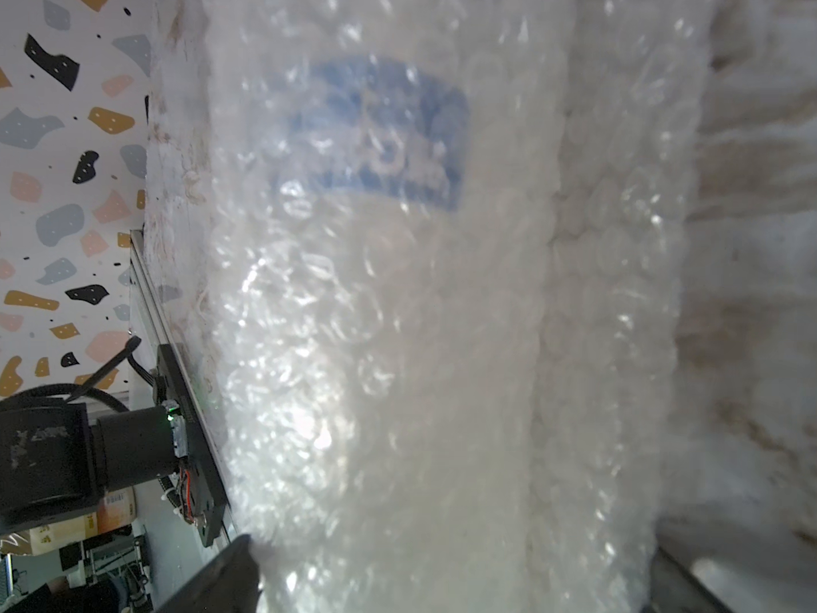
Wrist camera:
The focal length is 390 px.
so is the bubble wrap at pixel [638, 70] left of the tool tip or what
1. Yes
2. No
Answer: 2.
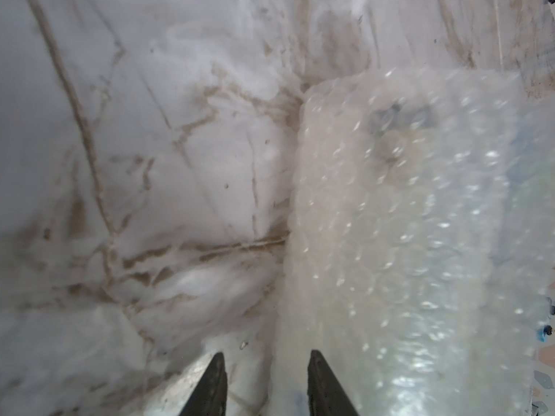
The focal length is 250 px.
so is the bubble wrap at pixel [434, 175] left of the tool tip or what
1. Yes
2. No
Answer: 2.
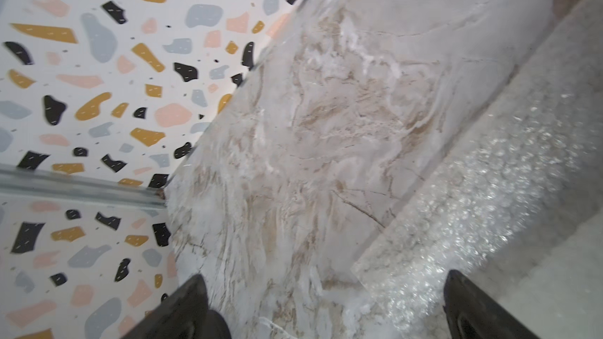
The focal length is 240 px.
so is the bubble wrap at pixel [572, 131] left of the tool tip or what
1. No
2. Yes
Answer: 1.
